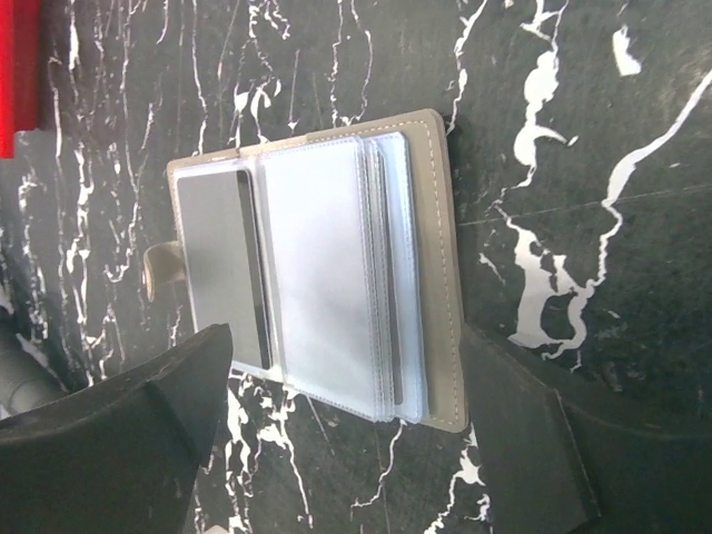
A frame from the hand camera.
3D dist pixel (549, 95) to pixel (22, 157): 44.0 centimeters
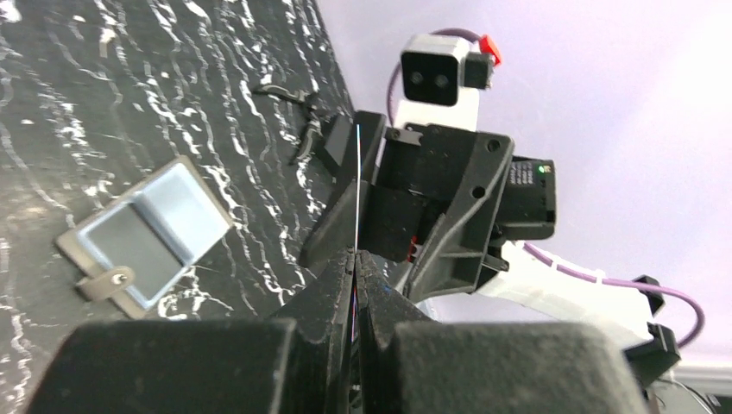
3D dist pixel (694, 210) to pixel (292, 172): 66.8 centimeters
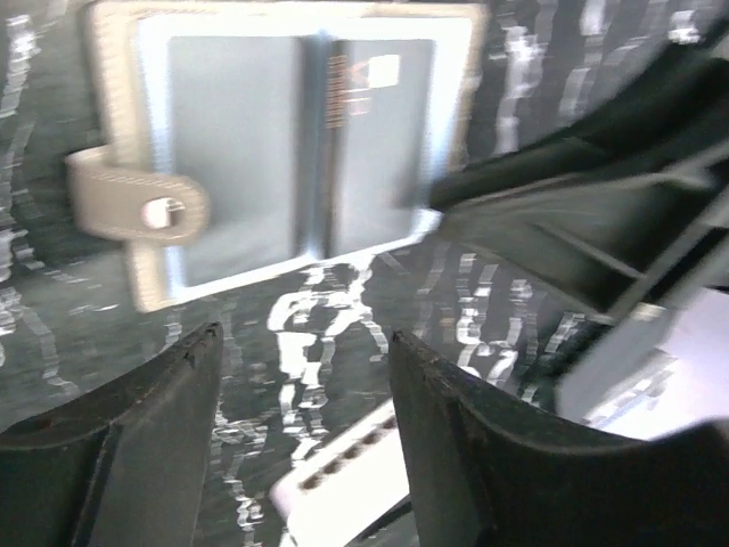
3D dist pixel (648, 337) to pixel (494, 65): 36.5 centimeters
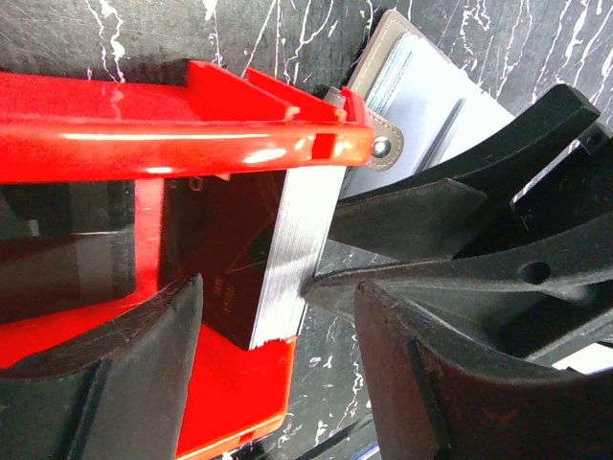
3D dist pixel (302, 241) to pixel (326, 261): 10.8 centimeters
